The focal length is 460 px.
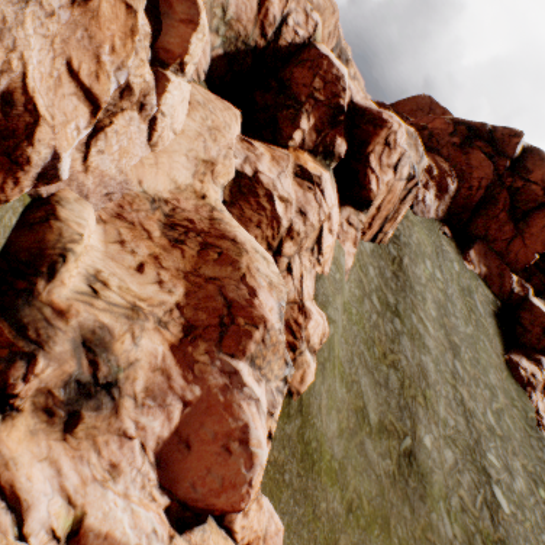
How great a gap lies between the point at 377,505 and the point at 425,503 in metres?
3.99

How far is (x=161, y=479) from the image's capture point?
8.85 metres

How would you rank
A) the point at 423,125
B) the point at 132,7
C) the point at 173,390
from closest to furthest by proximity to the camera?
the point at 132,7 < the point at 173,390 < the point at 423,125

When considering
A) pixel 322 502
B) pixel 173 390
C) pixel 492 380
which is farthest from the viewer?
pixel 492 380

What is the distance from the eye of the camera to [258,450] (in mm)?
9545

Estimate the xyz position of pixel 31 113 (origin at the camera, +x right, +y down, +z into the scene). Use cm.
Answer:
(-343, -226, 624)

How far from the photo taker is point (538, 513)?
29.6 m

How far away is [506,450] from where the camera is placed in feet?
99.3

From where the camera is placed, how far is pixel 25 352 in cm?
713

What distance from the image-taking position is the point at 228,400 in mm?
9731

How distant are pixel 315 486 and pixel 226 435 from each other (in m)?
7.69

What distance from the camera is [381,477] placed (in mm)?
19317

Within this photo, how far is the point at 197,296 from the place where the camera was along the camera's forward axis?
34.3 feet

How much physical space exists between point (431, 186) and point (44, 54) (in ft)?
116

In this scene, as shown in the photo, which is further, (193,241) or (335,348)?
(335,348)

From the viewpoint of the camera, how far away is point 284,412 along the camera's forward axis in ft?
50.3

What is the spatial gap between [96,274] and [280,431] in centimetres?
846

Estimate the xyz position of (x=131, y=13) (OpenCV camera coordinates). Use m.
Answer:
(-2.24, -4.11, 6.90)

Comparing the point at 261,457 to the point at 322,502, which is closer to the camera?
the point at 261,457

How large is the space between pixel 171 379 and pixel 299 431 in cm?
746

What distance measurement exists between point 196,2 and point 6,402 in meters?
9.70

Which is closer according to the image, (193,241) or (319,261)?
(193,241)

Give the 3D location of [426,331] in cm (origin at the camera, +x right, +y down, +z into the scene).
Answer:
(888, 325, 2777)
